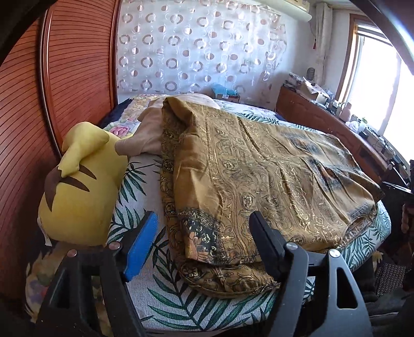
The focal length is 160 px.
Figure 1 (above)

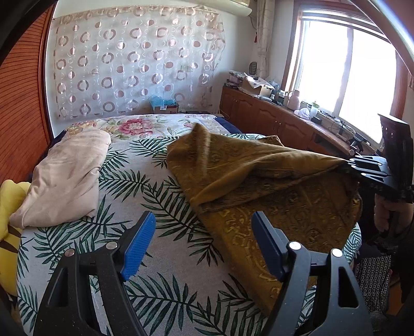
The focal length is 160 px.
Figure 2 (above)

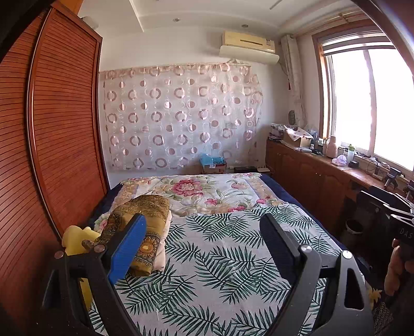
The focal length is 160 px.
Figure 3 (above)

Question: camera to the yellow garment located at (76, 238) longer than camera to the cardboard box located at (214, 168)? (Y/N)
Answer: N.

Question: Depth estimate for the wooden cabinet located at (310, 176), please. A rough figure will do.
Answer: The distance from the camera to the wooden cabinet located at (310, 176) comes out to 56 inches.

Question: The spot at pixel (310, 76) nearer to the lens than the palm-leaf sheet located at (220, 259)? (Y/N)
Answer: N.

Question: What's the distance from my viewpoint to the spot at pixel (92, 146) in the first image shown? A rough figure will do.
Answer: The spot at pixel (92, 146) in the first image shown sits 13 inches from the camera.

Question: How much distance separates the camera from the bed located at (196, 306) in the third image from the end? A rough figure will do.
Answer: The distance from the camera to the bed located at (196, 306) in the third image from the end comes out to 4 inches.

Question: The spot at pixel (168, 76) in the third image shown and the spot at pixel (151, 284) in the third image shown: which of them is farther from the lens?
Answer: Depth comparison of the spot at pixel (168, 76) in the third image shown and the spot at pixel (151, 284) in the third image shown: the farther is the spot at pixel (168, 76) in the third image shown.

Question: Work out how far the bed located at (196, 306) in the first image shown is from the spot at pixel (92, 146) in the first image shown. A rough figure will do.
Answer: The Euclidean distance from the bed located at (196, 306) in the first image shown to the spot at pixel (92, 146) in the first image shown measures 16 inches.

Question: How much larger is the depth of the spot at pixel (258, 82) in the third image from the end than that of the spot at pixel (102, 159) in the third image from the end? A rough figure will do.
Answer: Relative to the spot at pixel (102, 159) in the third image from the end, the spot at pixel (258, 82) in the third image from the end is further back by 57 inches.

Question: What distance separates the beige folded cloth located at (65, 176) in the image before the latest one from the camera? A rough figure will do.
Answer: Seen from the camera, the beige folded cloth located at (65, 176) in the image before the latest one lies at a depth of 8 inches.

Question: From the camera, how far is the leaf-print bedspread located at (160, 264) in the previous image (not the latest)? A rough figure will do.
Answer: The depth of the leaf-print bedspread located at (160, 264) in the previous image (not the latest) is 6 inches.

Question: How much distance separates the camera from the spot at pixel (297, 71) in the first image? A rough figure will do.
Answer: The distance from the camera to the spot at pixel (297, 71) in the first image is 65 inches.

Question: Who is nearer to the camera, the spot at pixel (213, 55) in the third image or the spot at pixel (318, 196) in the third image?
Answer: Of the spot at pixel (213, 55) in the third image and the spot at pixel (318, 196) in the third image, nearest the camera position is the spot at pixel (318, 196) in the third image.

